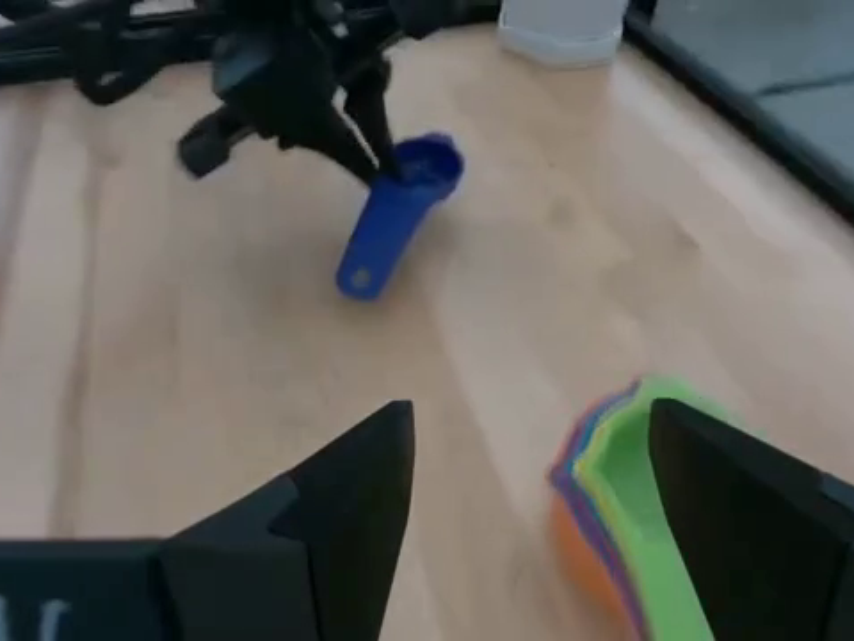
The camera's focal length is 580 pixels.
the handle at pixel (367, 259) left/right of gripper: left
forward reach from the gripper tips to the handle at pixel (367, 259): 9 inches
